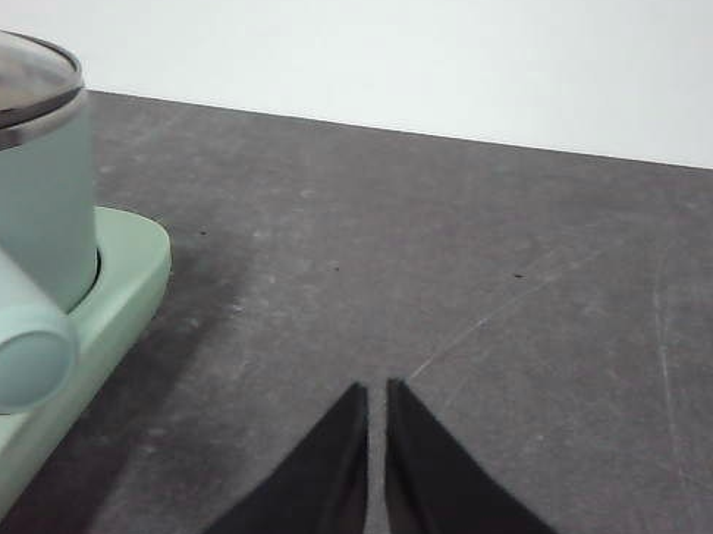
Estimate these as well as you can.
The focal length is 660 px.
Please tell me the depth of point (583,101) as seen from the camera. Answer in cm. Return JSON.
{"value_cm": 68.5}
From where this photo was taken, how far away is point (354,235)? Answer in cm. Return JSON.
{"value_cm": 49.9}
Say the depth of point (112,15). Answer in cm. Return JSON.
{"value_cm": 71.1}
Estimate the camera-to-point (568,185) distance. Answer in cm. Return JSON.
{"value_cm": 62.9}
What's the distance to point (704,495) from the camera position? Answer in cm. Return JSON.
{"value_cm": 30.1}
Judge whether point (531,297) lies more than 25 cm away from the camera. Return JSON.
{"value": true}
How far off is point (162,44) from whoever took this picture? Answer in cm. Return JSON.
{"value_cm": 72.0}
